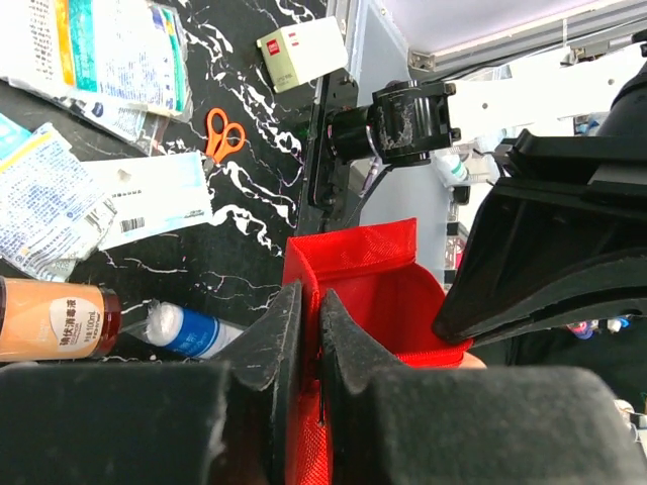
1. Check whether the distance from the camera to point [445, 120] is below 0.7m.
Yes
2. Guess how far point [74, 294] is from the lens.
About 0.219m from the camera.
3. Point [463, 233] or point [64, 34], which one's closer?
point [64, 34]
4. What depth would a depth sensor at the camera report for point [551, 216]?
0.172m from the camera.
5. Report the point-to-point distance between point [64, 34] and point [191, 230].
0.156m
